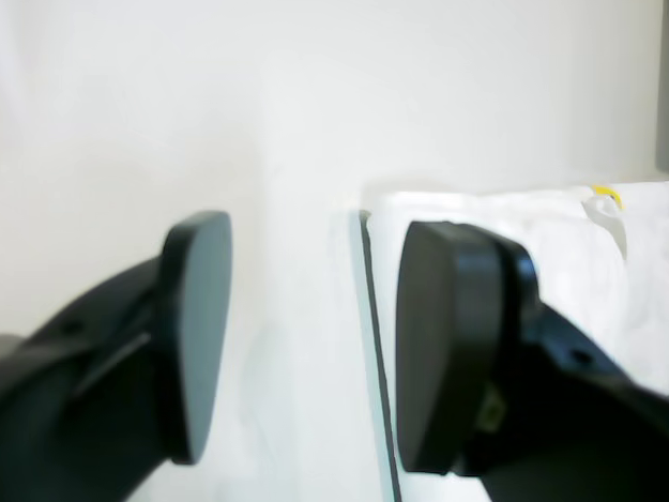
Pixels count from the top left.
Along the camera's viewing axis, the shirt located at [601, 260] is 0.395 metres out.
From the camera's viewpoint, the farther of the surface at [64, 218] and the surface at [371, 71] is the surface at [371, 71].
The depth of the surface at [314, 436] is 0.221 metres.
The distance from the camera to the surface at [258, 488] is 0.199 metres.
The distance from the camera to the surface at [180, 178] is 0.201 metres.
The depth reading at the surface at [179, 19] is 0.214 metres.
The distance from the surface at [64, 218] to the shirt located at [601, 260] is 0.343 metres.
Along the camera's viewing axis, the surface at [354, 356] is 0.242 metres out.
